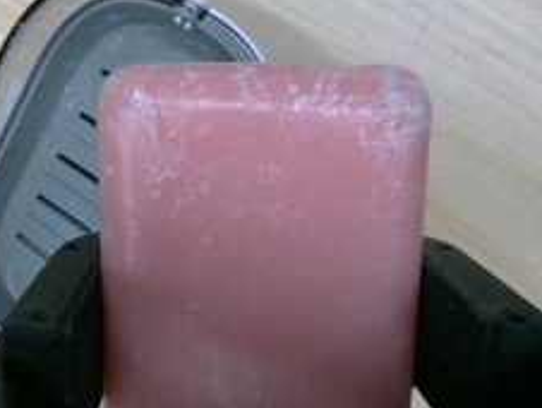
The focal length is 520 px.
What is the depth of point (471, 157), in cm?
20.1
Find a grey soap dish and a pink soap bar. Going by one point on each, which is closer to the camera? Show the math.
Grey soap dish: pixel (15, 195), depth ≈ 18.6 cm
Pink soap bar: pixel (262, 159), depth ≈ 7.6 cm
Compare the depths: 7.6 < 18.6
Closer to the camera: pink soap bar
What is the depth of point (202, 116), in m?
0.07
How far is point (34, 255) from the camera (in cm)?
18.9
